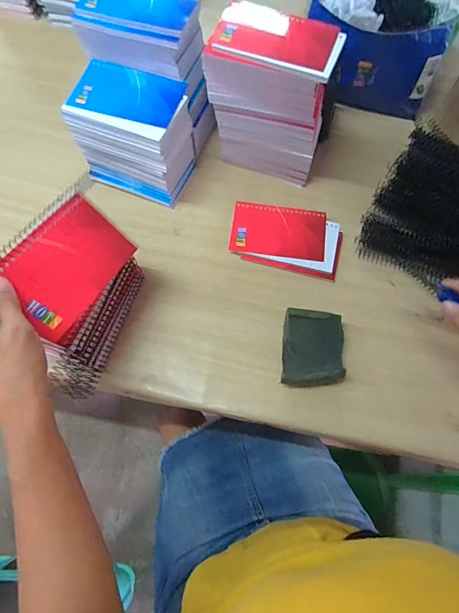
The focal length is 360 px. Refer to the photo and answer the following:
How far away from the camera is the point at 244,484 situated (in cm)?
59.7

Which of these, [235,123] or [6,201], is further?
[6,201]

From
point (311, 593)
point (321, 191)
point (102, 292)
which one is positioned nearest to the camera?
point (311, 593)

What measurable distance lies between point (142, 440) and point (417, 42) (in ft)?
4.320

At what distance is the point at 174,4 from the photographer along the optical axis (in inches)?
17.63

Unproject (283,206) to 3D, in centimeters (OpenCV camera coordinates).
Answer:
(8.2, -15.3, 55.5)

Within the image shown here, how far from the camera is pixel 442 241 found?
0.496m

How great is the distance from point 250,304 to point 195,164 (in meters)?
0.251

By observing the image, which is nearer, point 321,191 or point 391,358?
point 391,358

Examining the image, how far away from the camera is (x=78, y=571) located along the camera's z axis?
311 mm

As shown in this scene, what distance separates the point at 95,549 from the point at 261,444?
1.227 feet

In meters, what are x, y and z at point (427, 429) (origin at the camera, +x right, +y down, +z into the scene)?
(0.245, 0.152, 0.443)

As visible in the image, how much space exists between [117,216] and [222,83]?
228 millimetres

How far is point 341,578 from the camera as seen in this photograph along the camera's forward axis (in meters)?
0.254

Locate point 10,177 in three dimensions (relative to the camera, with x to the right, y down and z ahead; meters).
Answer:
(-0.346, -0.204, 0.591)

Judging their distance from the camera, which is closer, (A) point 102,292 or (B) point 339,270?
(A) point 102,292

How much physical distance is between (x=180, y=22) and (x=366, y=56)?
28.5 centimetres

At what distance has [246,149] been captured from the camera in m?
0.545

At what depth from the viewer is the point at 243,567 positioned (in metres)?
0.429

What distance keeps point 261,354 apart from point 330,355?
0.288ft

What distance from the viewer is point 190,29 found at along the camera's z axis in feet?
1.509

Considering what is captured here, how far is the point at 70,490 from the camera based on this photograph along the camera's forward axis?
319 millimetres

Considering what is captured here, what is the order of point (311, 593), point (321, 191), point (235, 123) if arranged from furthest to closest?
point (321, 191) → point (235, 123) → point (311, 593)
